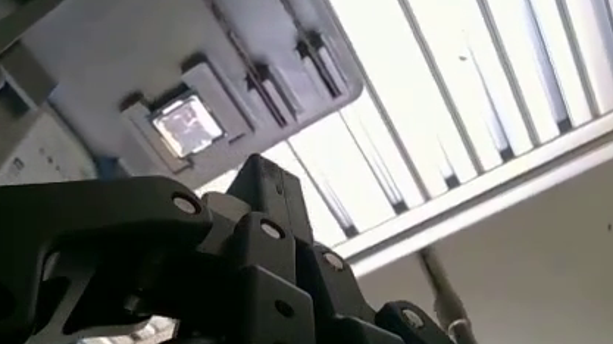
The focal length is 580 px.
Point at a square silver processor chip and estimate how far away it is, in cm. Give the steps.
Pixel: (184, 124)
Edge pixels: (171, 104), (203, 149)
Size in pixels = sqrt((203 - 171)^2 + (149 - 104)^2) = 55 px
Real size ≈ 3.5 cm
Distance from the camera = focal length * real size / size in pixels = 580 * 3.5 / 55 = 36.9 cm
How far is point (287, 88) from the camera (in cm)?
35.4
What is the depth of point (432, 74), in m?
0.362
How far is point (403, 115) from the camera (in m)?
0.377
